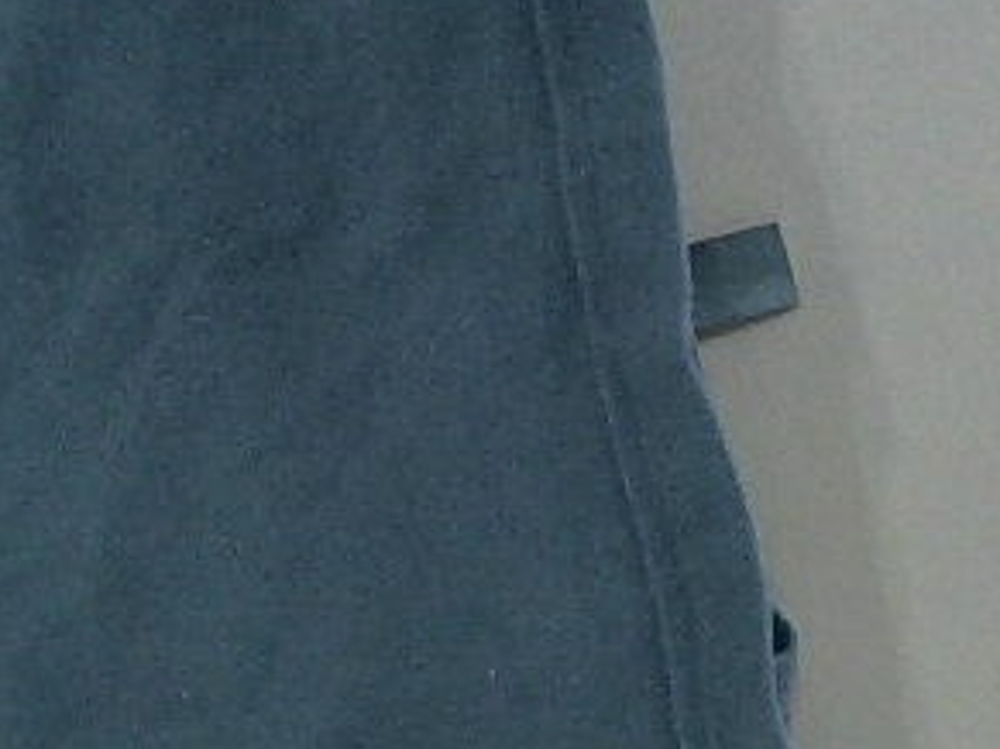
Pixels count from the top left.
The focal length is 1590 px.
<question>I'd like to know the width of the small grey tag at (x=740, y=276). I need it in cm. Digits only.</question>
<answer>1.8</answer>
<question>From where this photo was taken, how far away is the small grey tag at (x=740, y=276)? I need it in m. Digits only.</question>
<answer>0.298</answer>
